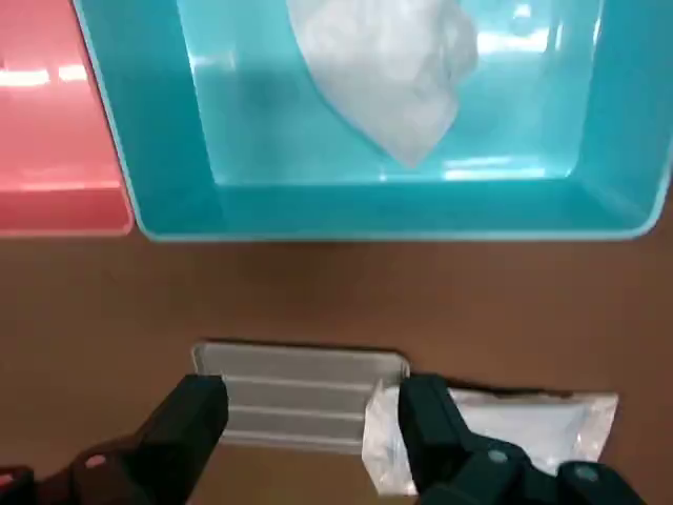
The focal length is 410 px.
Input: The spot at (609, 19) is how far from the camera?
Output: 264 mm.
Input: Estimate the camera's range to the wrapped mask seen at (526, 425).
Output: 393 mm.
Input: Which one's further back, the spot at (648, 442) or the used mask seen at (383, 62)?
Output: The spot at (648, 442).
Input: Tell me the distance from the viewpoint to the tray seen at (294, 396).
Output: 447 mm.
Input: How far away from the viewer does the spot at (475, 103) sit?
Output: 306 mm.
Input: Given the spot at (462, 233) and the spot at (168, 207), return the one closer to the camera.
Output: The spot at (462, 233).
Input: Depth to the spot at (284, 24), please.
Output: 306 mm.
